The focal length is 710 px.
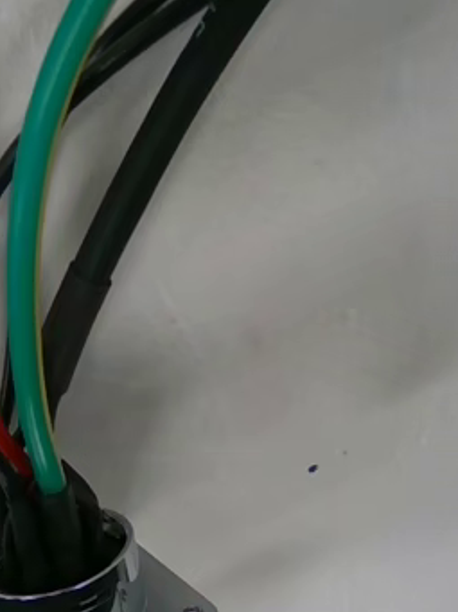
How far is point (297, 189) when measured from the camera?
86 millimetres

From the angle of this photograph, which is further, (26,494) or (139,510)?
(139,510)

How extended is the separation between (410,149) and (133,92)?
0.113ft

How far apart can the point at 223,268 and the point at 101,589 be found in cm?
4.2

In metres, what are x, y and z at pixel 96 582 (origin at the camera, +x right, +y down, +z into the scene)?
(-0.016, 0.033, 0.083)

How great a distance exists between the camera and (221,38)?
0.238ft

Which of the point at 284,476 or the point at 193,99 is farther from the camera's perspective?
the point at 284,476

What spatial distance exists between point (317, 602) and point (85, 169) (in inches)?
3.65

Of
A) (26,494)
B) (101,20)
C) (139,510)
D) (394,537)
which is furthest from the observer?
(394,537)

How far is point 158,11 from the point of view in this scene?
0.231 ft

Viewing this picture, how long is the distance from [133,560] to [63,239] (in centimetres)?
4.2

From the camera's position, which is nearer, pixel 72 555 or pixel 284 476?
pixel 72 555

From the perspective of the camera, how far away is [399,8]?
7.8 cm

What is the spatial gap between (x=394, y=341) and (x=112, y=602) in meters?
0.052

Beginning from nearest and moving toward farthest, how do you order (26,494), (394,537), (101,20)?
(101,20), (26,494), (394,537)

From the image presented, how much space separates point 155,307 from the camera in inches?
3.49

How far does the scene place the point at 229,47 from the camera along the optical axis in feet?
0.241

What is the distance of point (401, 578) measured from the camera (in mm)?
134

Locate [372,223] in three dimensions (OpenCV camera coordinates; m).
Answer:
(0.018, -0.011, 0.091)

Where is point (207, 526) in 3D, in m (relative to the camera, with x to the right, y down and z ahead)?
(-0.004, 0.035, 0.112)

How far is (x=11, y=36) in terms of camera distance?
68mm

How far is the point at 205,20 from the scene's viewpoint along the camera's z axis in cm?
7.2
